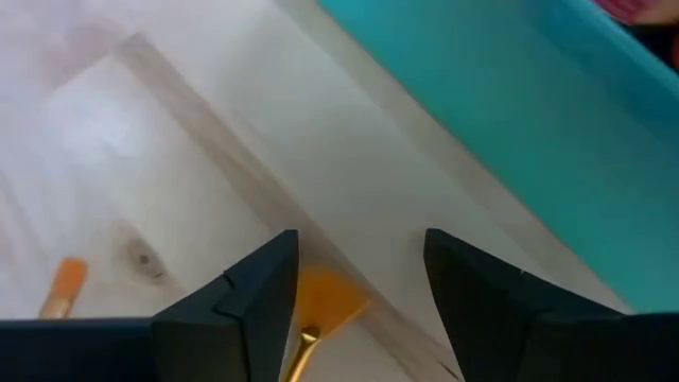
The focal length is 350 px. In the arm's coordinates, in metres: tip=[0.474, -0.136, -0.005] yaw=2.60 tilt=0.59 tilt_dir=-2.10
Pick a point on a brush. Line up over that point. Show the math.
Brush: pixel (317, 317)
Going straight down, the gripper lands at: (369, 247)
Offset right in the picture ~ -0.017 m
Offset up in the picture ~ -0.022 m
Picture right, in the arm's axes = (cos(yaw), sin(yaw)) = (cos(2.60), sin(2.60)) = (-0.857, 0.516)
Picture up, in the arm's axes = (-sin(yaw), cos(yaw)) = (-0.516, -0.857)
Move = offset right * picture right + offset up * picture up = -0.017 * (-0.857, 0.516) + (-0.022) * (-0.516, -0.857) = (0.026, 0.010) m
Goal = tip + move = (0.474, -0.136) + (0.026, 0.010) = (0.500, -0.126) m
Length of the move = sqrt(0.026**2 + 0.010**2) = 0.028 m
Lined up already (within 0.02 m)? 0.028 >= 0.02, so no
